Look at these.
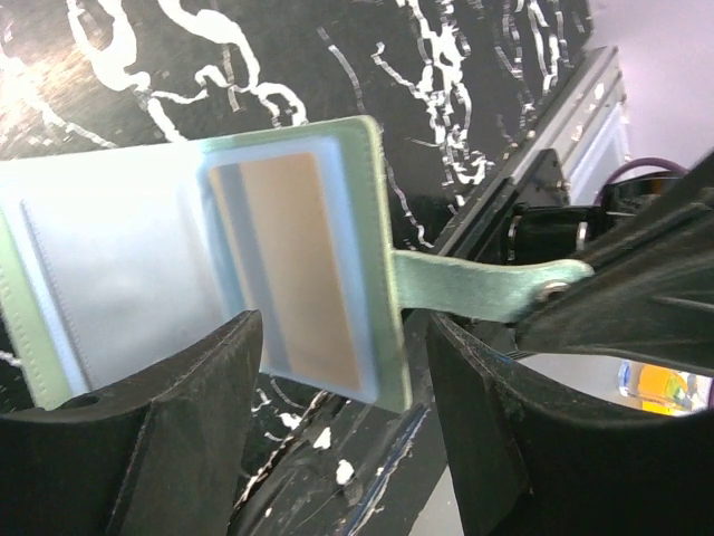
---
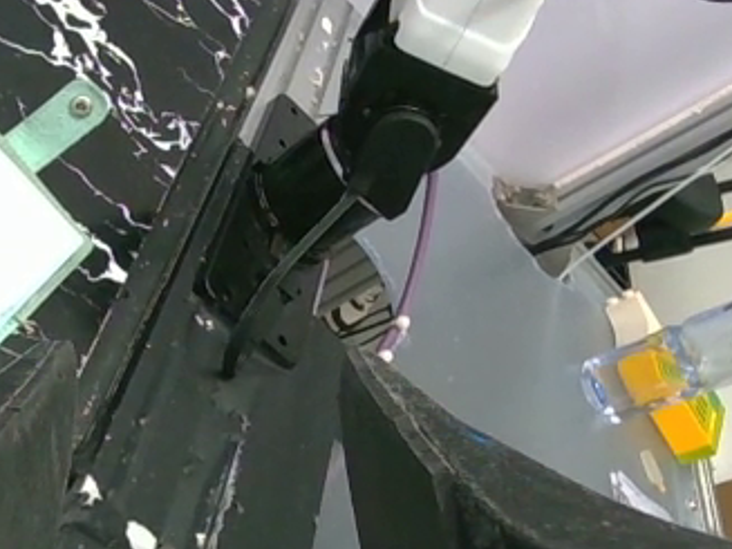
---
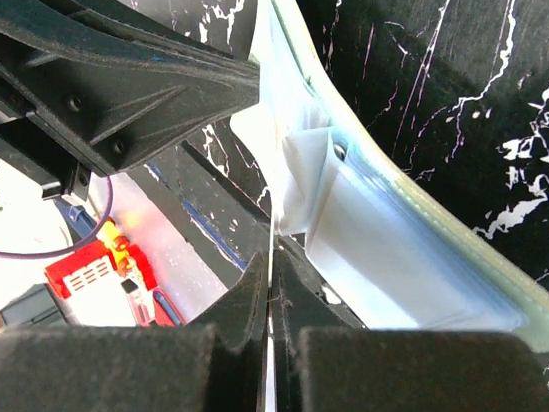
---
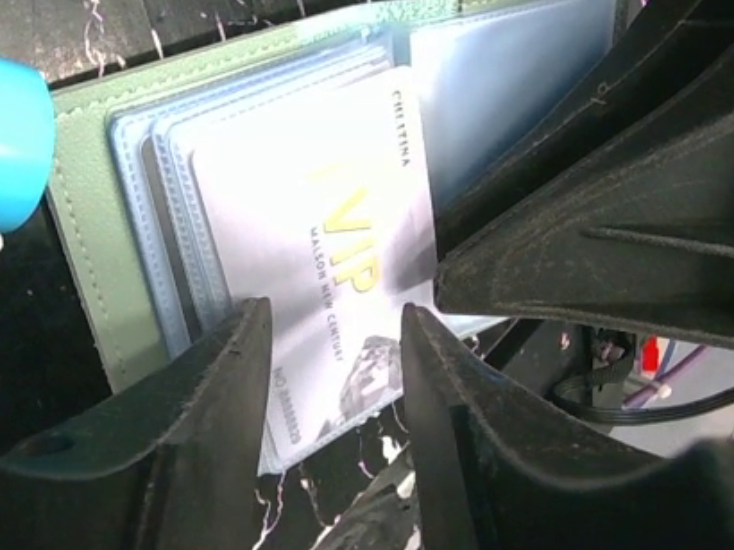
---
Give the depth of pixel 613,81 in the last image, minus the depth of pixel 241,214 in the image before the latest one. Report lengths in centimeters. -11.9 cm.
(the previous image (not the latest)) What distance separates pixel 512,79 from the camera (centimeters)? Roughly 10.8 cm.
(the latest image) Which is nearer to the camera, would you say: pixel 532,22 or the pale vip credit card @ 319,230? The pale vip credit card @ 319,230.
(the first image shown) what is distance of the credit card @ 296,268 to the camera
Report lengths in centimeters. Roughly 15.5 cm.
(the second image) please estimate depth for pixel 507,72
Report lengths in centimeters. Roughly 75.6 cm.
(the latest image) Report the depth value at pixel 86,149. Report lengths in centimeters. Roughly 12.1 cm.
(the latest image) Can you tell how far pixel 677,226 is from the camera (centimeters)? Roughly 15.9 cm.
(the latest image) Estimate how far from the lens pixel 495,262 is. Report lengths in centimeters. Roughly 15.8 cm.
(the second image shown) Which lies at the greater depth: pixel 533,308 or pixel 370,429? Pixel 533,308.
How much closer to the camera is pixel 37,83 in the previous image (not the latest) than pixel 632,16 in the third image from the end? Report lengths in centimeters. 57.7 cm.
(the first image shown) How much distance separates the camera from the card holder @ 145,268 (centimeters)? Roughly 17.2 cm.
